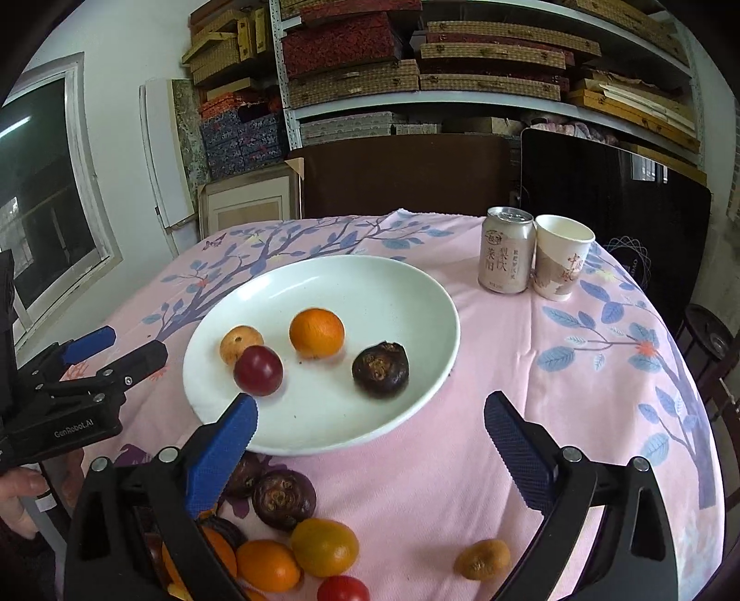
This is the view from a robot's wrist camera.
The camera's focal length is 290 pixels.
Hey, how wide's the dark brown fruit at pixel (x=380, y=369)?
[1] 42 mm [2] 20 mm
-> 1
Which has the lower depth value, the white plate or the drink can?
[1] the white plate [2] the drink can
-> 2
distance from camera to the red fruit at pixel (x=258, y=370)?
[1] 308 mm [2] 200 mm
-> 2
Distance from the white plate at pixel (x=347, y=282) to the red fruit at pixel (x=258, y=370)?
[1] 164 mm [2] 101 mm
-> 1
